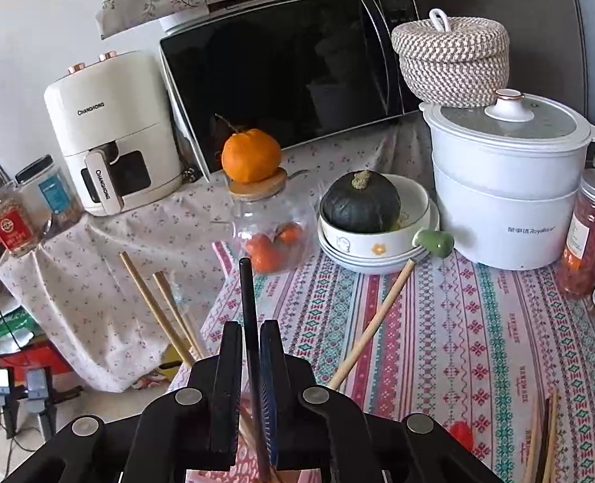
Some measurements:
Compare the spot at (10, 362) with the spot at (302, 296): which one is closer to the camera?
The spot at (302, 296).

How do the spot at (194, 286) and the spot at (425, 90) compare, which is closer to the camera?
The spot at (425, 90).

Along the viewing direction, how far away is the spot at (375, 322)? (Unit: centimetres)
Around 16.6 cm.

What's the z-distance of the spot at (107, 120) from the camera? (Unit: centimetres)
Around 47.8 cm.

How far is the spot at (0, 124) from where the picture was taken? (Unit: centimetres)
Around 57.4 cm.

